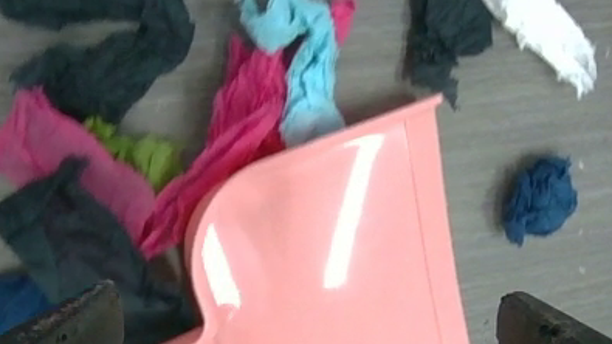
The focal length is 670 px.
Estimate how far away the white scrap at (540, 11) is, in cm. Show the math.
Actual span ≈ 2.3 cm
Edge pixels: (513, 32), (556, 0)
Span in the image = √((556 - 513)² + (32 - 0)²) = 54 px
Depth = focal length × actual span / span in the image = 670 × 2.3 / 54 = 28.5 cm
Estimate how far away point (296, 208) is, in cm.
28.4
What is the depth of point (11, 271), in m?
0.26
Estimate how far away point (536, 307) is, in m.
0.13
